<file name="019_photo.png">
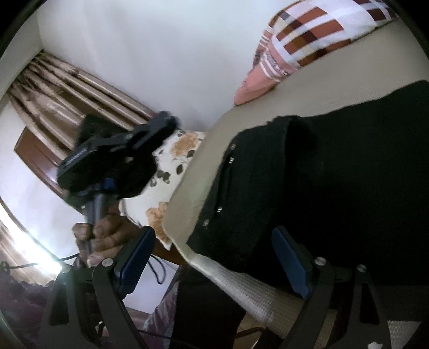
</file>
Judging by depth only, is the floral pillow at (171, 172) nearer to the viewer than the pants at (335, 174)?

No

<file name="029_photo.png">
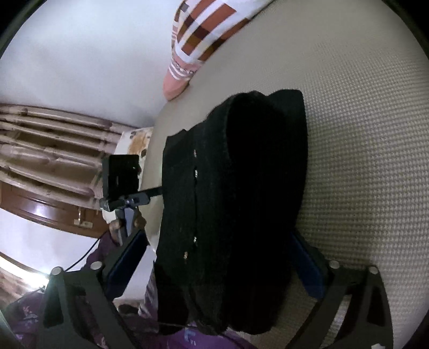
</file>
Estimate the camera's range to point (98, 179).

About 42.6 in

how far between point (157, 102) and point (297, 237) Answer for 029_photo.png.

About 41.3 in

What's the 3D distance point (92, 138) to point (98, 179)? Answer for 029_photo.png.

About 13.0 in

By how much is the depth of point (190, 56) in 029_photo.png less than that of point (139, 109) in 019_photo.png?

30.0 in

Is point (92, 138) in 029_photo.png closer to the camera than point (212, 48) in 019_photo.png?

No

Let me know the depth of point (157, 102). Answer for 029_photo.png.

About 35.5 in

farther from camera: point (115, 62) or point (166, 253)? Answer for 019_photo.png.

Point (166, 253)

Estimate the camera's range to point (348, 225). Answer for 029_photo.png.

About 2.9 in

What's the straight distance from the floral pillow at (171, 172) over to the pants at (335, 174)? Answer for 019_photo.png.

About 29.6 in

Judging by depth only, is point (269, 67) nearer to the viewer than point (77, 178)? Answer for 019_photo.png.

No

